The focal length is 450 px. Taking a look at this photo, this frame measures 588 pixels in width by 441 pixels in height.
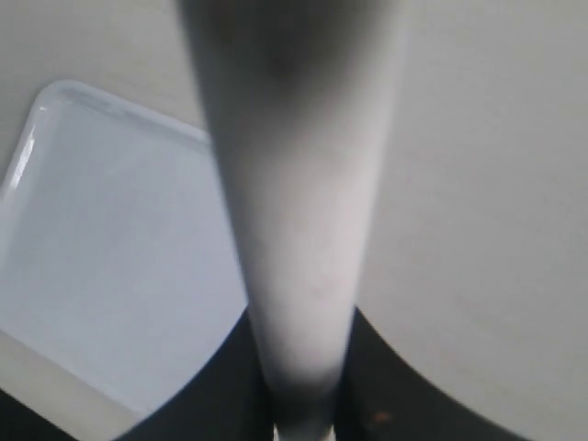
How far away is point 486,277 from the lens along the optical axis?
264 mm

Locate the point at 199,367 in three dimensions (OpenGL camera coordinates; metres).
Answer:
(-0.062, -0.111, -0.304)

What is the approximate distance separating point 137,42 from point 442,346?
0.293 m

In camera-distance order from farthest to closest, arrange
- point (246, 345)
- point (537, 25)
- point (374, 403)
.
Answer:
point (537, 25)
point (246, 345)
point (374, 403)

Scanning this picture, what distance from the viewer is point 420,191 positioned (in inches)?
10.88

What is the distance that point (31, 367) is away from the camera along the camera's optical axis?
1.111 feet

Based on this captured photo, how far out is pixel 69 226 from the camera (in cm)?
33.6

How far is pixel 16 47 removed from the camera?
0.361m

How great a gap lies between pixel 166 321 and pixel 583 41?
0.311 m

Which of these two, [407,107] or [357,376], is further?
[407,107]

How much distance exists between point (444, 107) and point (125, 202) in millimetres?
225

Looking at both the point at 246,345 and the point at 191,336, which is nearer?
the point at 246,345

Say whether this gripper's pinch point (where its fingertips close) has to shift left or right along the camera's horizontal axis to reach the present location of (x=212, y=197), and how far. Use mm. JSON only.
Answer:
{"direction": "left", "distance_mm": 56}

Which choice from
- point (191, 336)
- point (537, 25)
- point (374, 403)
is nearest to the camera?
point (374, 403)

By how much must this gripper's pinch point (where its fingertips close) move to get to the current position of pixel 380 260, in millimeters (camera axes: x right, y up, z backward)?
(53, -3, -159)

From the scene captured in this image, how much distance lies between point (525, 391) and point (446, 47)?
0.675ft

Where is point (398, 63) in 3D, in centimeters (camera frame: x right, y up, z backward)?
(6.5, 8.5, -28.2)

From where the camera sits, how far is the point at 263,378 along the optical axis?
84mm

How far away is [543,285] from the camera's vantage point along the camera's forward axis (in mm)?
256

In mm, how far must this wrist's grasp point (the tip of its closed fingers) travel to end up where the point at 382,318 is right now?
170

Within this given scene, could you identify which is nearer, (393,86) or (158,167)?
(393,86)

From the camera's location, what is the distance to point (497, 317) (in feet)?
0.857

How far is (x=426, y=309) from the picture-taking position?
0.271 metres

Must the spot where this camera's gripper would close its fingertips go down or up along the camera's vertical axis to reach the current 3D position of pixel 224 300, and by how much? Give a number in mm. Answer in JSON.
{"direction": "down", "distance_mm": 32}

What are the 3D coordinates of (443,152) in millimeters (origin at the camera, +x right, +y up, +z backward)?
(91, 29, -275)

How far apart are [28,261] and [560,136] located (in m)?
0.369

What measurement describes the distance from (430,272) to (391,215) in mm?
41
